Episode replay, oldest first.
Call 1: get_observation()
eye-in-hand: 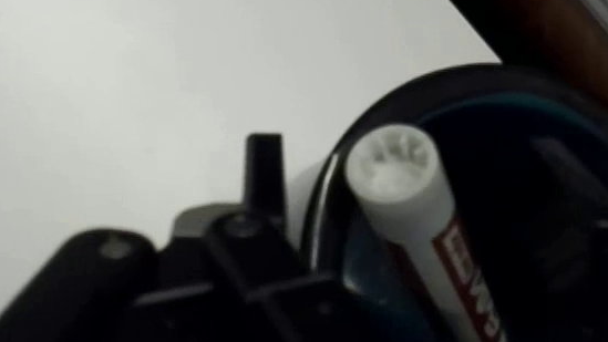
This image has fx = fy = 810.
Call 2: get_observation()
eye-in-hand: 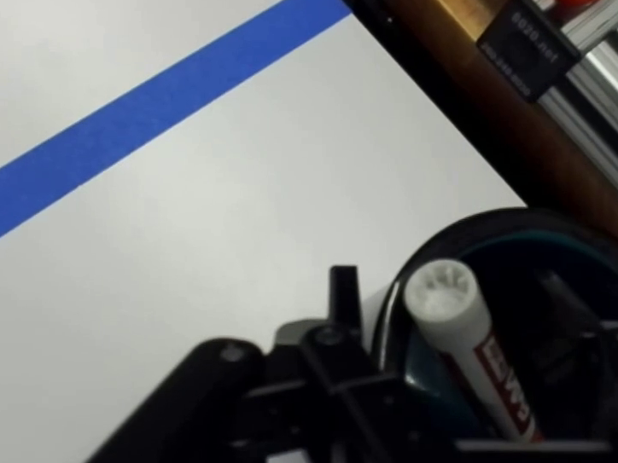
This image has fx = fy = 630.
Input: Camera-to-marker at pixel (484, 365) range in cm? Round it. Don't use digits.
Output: seventeen centimetres
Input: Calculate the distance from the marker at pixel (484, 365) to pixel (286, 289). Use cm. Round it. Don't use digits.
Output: ten centimetres
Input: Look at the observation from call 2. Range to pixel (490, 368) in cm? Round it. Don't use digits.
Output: seventeen centimetres
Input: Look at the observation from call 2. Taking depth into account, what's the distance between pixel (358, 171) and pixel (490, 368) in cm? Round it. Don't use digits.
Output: thirteen centimetres
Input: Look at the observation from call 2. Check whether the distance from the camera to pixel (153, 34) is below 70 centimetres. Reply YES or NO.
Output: YES
